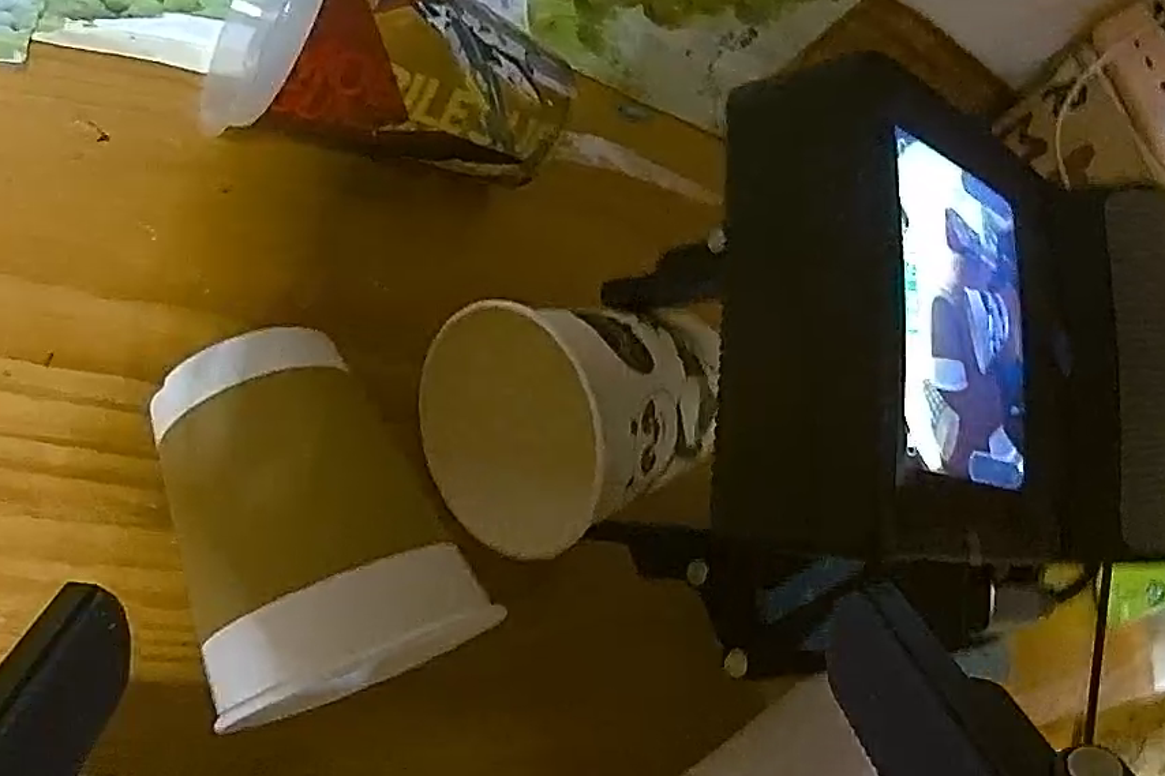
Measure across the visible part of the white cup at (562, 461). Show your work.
Real size ≈ 6.6 cm
Endpoints: (556, 554), (574, 312)
Size in the image = √((574 − 556)² + (554 − 312)²) = 243 px
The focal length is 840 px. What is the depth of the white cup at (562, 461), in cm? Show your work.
Depth = focal length × real size ÷ size in the image = 840 × 6.6 ÷ 243 = 22.8 cm
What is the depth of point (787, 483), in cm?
11.7
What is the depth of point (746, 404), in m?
0.125
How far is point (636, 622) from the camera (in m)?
0.267
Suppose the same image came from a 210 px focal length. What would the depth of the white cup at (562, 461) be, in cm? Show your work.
Depth = focal length × real size ÷ size in the image = 210 × 6.6 ÷ 243 = 5.7 cm
